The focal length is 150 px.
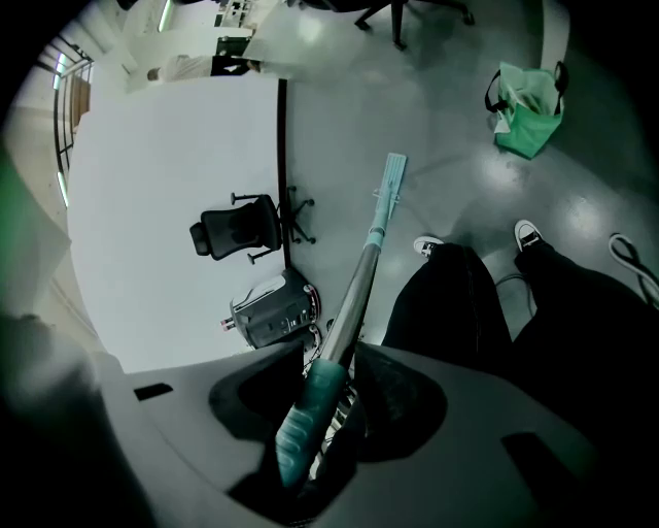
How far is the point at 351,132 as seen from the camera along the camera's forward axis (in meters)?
0.835

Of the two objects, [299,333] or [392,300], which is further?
[299,333]

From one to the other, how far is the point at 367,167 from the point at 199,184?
1.548m

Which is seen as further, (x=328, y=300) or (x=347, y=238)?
(x=328, y=300)

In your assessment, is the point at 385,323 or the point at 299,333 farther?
the point at 299,333

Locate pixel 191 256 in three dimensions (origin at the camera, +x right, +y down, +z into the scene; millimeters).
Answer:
(-1543, -105, 1400)

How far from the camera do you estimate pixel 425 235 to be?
731 millimetres

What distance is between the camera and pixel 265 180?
157.4cm

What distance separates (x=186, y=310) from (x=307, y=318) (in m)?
1.635

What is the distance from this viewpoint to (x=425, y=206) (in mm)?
679

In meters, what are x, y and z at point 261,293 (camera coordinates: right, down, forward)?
(-0.892, 0.362, 1.922)

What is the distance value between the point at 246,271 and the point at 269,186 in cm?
113.2

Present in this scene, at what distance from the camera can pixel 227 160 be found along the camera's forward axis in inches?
47.86

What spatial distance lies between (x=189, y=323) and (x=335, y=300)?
6.660 ft

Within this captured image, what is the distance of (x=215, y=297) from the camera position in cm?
179.1

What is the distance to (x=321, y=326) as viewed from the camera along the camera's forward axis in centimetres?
226.7

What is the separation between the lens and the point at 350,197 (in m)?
1.060
